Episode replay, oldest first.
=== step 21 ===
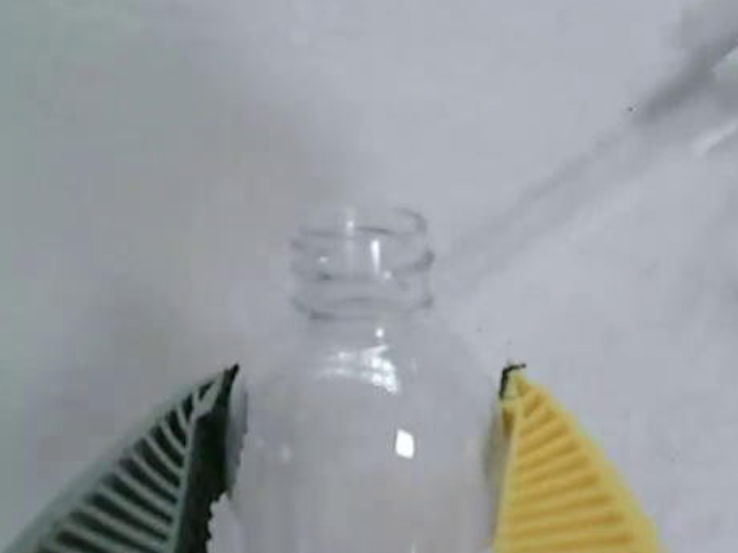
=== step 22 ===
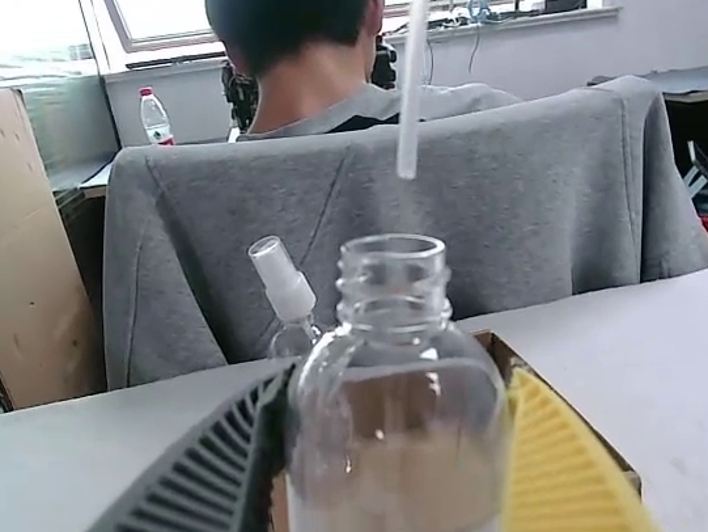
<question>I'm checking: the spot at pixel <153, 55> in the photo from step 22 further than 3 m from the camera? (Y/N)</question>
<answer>N</answer>
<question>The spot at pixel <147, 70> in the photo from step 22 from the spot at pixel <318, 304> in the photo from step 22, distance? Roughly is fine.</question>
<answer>They're about 1.53 m apart.</answer>
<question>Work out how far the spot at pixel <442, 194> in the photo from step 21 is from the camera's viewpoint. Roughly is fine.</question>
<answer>About 0.20 m from the camera.</answer>
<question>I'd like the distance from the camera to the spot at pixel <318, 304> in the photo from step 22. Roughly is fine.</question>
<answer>Depth: 0.47 m.</answer>
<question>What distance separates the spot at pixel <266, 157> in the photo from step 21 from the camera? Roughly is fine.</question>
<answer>Roughly 0.20 m.</answer>
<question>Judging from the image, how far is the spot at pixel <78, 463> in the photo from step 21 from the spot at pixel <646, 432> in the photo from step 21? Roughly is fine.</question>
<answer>approx 0.16 m</answer>
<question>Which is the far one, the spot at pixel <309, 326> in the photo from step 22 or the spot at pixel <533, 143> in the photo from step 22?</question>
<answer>The spot at pixel <533, 143> in the photo from step 22, by depth.</answer>
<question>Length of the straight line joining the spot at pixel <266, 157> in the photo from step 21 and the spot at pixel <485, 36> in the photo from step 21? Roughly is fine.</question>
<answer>I'd say 0.07 m.</answer>
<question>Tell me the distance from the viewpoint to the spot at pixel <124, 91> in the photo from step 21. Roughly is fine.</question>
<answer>I'd say 0.21 m.</answer>
